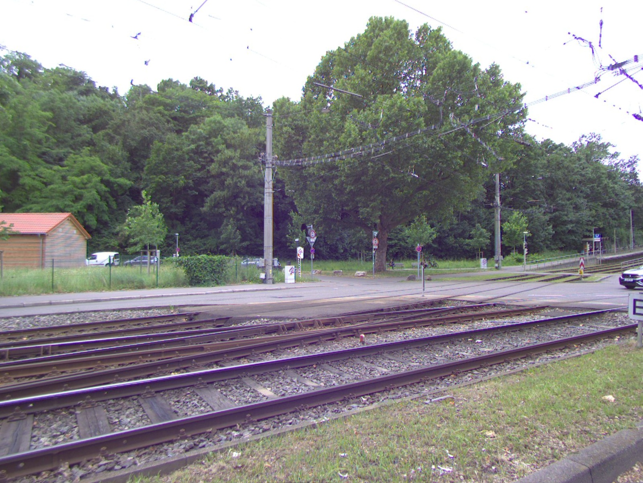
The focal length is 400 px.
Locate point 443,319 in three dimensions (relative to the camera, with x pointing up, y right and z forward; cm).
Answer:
(-197, 320, 1062)

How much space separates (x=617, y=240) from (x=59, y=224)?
91.4m

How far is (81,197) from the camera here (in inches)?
1839

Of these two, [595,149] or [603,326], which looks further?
[595,149]

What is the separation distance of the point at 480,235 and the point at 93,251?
48.0 m

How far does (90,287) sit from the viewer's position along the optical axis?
19274 millimetres

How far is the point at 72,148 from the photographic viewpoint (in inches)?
2188

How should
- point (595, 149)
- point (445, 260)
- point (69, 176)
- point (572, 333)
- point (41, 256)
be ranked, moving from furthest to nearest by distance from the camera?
1. point (595, 149)
2. point (445, 260)
3. point (69, 176)
4. point (41, 256)
5. point (572, 333)

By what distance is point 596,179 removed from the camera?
70.5m

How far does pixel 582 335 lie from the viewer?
8165 millimetres

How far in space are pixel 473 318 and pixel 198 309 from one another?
7654mm

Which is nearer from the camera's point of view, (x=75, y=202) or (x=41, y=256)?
(x=41, y=256)

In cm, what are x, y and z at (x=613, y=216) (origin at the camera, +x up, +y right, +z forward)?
(463, 5696, 8098)

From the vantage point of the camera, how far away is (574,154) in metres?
76.6

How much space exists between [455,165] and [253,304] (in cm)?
2400

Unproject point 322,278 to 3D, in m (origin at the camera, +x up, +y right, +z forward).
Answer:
(-2.57, 0.00, 28.48)

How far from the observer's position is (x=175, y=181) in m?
49.4

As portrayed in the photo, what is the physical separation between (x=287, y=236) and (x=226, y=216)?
9096 millimetres

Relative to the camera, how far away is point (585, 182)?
2764 inches

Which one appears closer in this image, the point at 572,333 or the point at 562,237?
the point at 572,333

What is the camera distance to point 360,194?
32.1 m

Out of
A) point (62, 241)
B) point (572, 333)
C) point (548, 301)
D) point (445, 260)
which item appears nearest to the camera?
point (572, 333)

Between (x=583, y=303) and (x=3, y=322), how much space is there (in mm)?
16036
